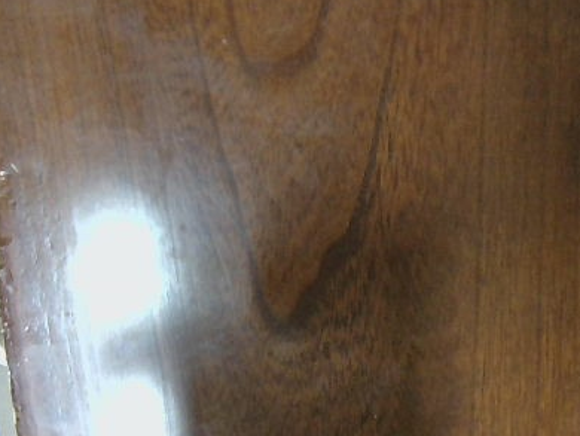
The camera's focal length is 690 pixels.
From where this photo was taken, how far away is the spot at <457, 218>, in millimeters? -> Estimated at 242 mm.
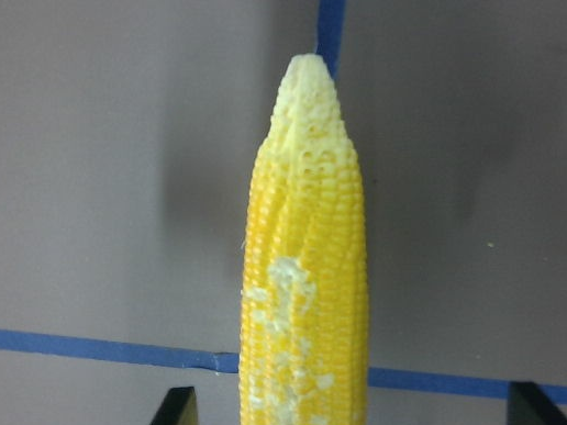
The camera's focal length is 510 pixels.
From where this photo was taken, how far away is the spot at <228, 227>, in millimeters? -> Estimated at 223 mm.
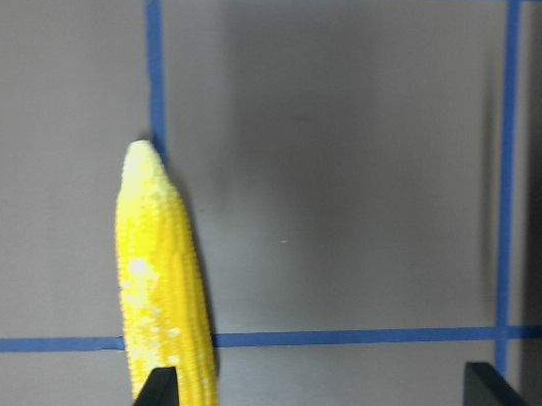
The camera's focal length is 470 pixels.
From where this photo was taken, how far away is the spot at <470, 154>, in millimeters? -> Estimated at 335 mm.
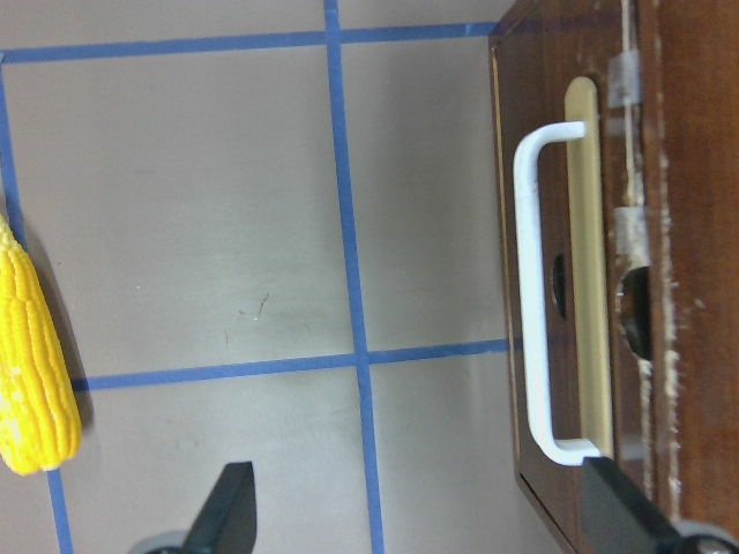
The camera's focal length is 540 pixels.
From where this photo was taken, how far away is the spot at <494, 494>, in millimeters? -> Estimated at 444 mm.
